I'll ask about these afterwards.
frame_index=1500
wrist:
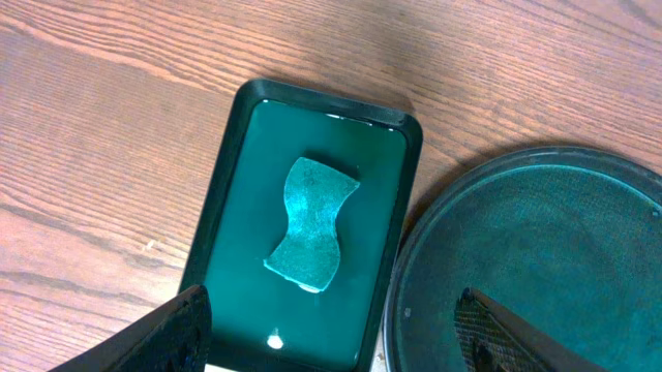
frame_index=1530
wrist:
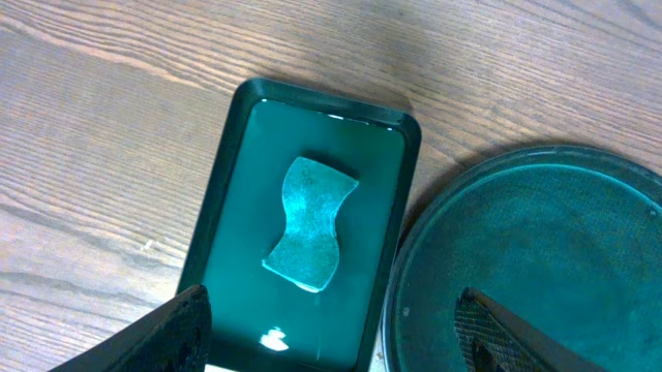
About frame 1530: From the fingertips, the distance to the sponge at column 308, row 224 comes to 23 centimeters.
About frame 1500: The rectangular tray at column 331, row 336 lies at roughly 34 centimeters from the camera.
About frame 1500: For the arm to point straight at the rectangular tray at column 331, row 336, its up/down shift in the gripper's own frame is 21 centimeters down.
